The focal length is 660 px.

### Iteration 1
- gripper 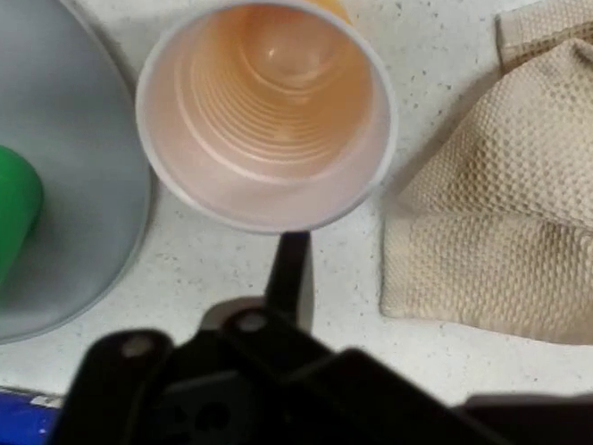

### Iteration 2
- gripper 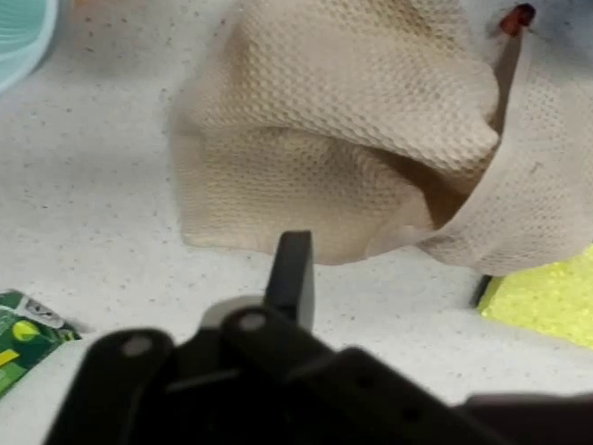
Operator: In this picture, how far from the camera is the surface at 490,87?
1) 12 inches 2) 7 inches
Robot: 1
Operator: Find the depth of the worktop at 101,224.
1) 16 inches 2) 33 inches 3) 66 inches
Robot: 1
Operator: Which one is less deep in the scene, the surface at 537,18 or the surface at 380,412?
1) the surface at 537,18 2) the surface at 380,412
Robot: 2
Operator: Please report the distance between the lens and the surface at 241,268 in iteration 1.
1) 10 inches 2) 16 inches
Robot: 2
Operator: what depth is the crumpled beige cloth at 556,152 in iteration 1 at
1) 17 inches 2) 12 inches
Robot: 2
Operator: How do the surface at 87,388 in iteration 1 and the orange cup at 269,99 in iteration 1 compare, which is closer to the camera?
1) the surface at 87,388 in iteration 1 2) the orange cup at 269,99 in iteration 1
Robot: 1
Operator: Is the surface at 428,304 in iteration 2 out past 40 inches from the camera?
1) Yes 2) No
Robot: 2
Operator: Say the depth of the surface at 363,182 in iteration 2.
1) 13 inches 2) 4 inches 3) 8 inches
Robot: 1
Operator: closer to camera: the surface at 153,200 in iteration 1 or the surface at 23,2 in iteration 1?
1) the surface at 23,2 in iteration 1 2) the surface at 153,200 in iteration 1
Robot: 1
